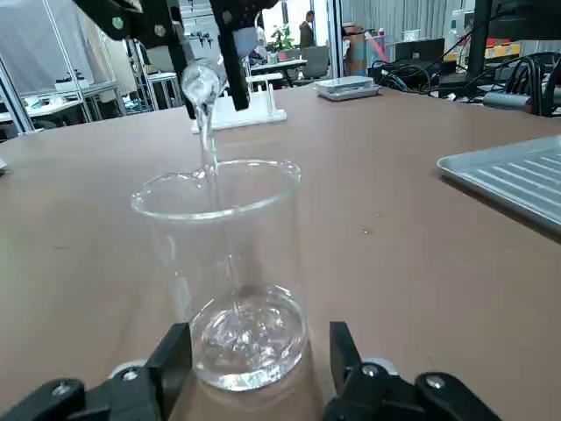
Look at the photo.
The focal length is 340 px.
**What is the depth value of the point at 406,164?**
427 mm

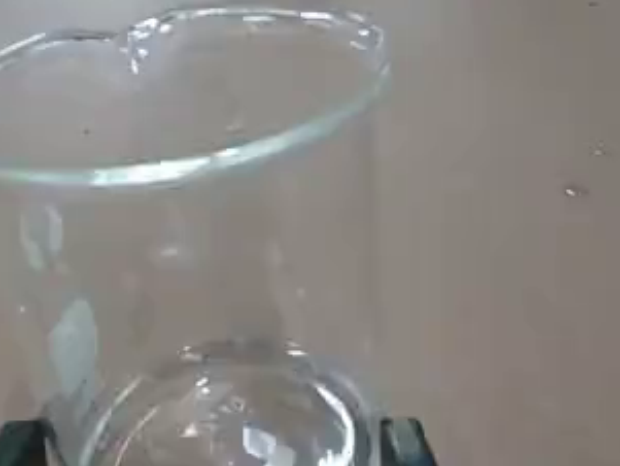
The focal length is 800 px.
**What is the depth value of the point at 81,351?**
161 mm

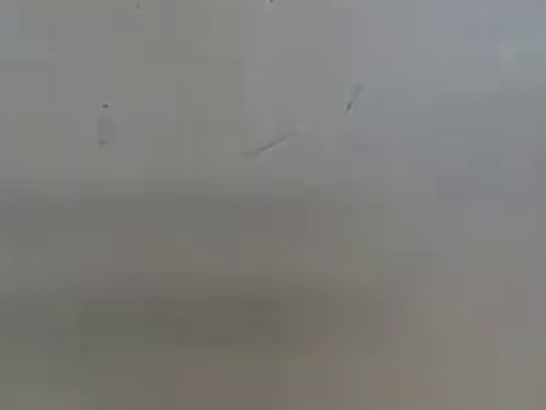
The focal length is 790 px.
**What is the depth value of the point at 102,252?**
653 mm

